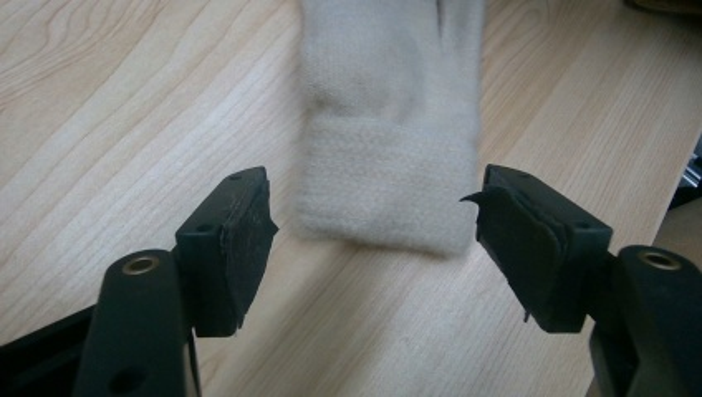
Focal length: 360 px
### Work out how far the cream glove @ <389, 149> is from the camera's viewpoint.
Somewhere near 16.8 cm.

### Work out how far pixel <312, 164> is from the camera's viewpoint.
Somewhere near 15.9 cm.

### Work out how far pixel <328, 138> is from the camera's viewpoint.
Somewhere near 16.4 cm.

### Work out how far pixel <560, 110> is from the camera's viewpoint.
Somewhere near 19.3 cm.

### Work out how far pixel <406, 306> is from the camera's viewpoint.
Somewhere near 14.5 cm.

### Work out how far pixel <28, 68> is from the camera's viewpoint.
Somewhere near 15.3 cm.

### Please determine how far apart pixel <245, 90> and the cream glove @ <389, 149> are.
~7.3 cm

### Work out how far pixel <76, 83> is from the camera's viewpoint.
15.4 cm.

